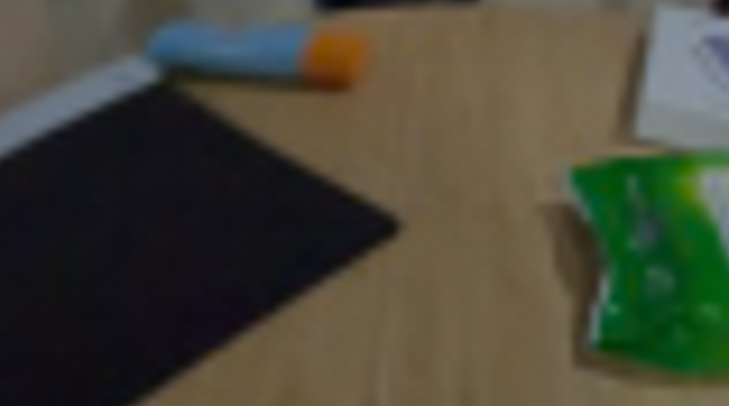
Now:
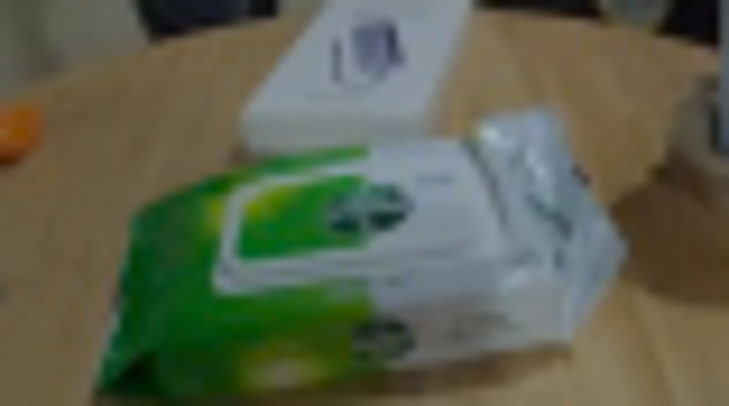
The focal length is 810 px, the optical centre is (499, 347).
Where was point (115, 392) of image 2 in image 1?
[612, 351]
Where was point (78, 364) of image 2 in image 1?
[541, 315]
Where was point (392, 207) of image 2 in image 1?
out of view
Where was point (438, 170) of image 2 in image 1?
out of view
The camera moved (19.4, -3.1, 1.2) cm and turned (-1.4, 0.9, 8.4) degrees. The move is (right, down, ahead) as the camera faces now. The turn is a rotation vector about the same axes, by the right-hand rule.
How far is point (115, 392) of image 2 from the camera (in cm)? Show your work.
Match in image 1: (612, 351)
Lens distortion: too large to triangulate
Estimated depth: about 30.9 cm
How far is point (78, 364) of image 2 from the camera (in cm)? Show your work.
Match in image 1: (541, 315)
Lens distortion: too large to triangulate
Estimated depth: about 32.1 cm
